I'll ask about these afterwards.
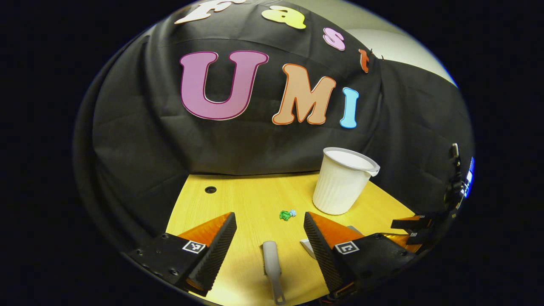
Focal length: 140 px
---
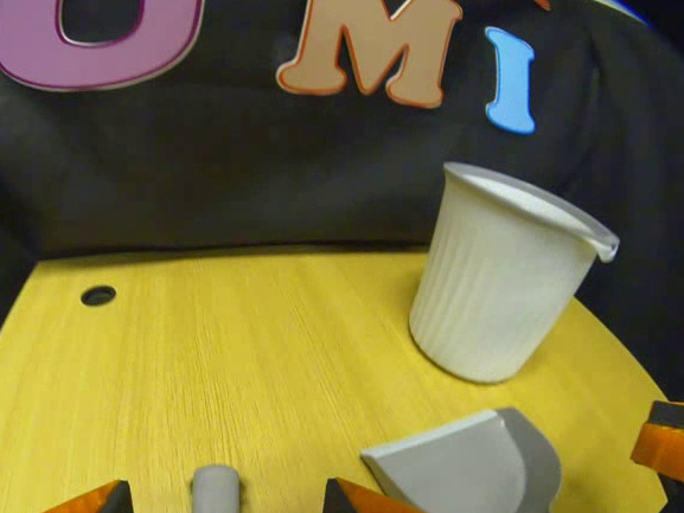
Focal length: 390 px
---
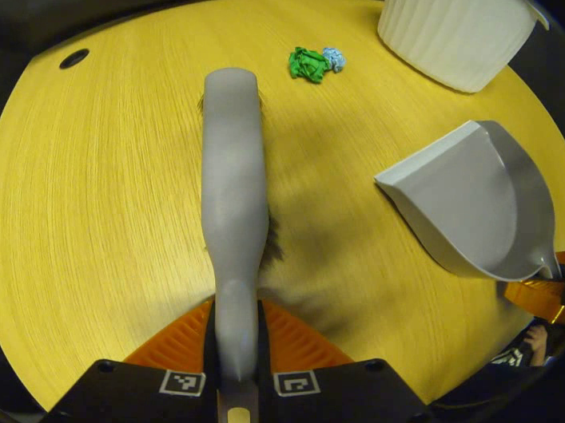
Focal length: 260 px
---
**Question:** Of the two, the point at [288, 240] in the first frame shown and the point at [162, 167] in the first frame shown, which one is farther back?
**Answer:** point at [162, 167] in the first frame shown

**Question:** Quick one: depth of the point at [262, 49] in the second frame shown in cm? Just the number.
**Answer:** 35.6

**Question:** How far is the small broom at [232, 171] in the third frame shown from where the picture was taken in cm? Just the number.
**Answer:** 11.8

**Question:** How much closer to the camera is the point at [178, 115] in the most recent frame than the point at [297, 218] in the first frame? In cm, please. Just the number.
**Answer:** 23.7

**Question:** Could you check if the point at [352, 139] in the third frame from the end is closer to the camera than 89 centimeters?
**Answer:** Yes.

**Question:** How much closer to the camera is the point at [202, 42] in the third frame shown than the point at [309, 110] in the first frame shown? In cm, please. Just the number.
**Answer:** 31.5

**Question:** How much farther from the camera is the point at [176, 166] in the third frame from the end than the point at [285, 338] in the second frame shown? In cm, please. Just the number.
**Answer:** 12.6

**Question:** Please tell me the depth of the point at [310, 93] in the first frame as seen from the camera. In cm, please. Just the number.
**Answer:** 49.2

